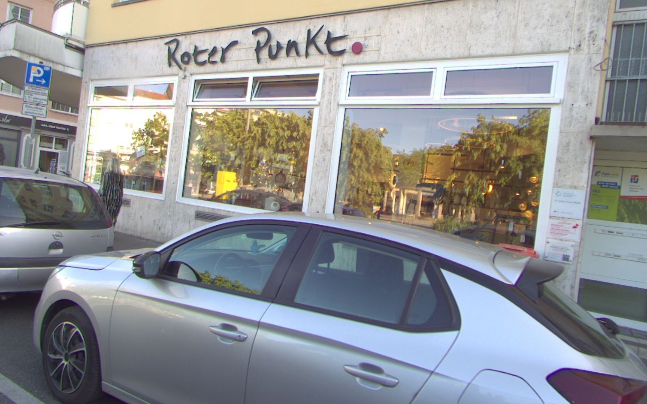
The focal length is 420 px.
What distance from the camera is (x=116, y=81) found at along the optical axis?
33.2 ft

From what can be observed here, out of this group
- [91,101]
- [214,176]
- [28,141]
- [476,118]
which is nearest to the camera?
[476,118]

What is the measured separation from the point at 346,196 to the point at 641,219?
4.55 meters

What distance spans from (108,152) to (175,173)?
3576 mm

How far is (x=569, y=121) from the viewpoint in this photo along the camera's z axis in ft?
17.6

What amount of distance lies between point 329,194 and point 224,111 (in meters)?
3.02

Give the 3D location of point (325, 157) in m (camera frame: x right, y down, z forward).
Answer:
(0.03, -0.72, 7.10)

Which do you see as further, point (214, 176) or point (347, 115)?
point (214, 176)

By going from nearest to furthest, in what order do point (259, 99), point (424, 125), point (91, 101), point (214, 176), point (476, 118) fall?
point (476, 118) < point (259, 99) < point (91, 101) < point (424, 125) < point (214, 176)

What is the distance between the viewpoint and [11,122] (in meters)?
23.8

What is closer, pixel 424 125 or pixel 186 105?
pixel 186 105

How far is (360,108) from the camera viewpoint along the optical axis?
22.5 ft

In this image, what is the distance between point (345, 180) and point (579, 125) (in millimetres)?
3541

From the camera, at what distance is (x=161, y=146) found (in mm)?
15794

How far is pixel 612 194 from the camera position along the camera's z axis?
585 centimetres

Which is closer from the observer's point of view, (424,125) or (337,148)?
(337,148)

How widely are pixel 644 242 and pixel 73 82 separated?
42.6 feet

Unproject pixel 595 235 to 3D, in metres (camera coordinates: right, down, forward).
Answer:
(3.76, 0.44, 5.90)

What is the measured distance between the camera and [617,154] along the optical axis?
5.84 metres

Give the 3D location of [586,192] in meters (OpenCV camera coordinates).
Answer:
(3.23, -0.11, 5.26)

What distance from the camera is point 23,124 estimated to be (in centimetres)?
2417

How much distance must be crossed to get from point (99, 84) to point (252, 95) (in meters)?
4.89

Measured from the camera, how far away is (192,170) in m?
9.05
